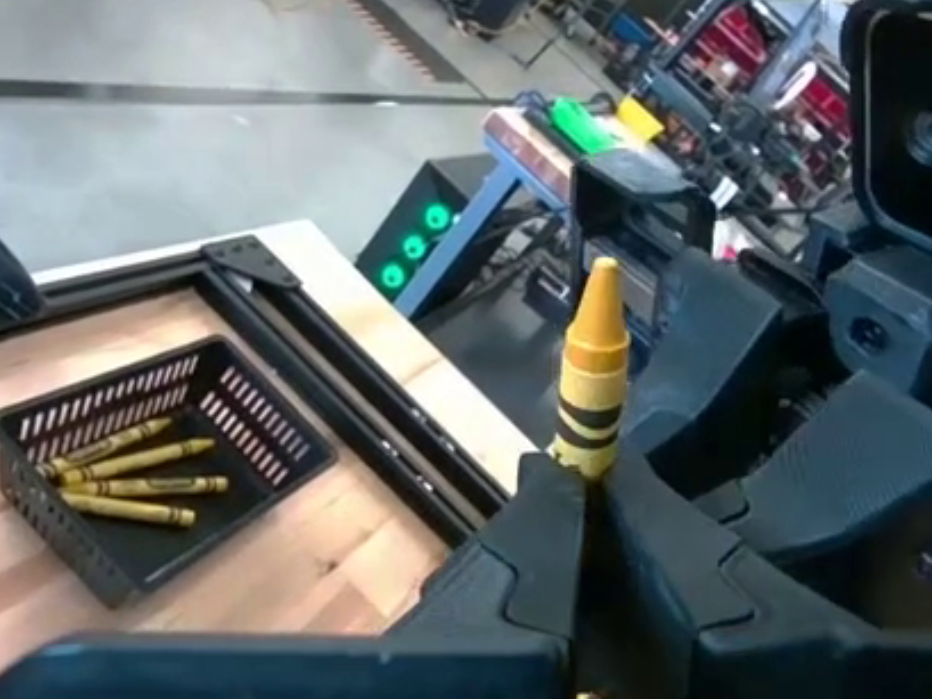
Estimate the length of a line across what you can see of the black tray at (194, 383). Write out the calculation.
True size ~ 15.2 cm
Edge pixels: (34, 529), (255, 371)
Size in the image = sqrt((255 - 34)**2 + (529 - 371)**2) = 272 px
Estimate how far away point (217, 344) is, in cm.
46.3
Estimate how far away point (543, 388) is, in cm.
243.5
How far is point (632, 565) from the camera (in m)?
0.078
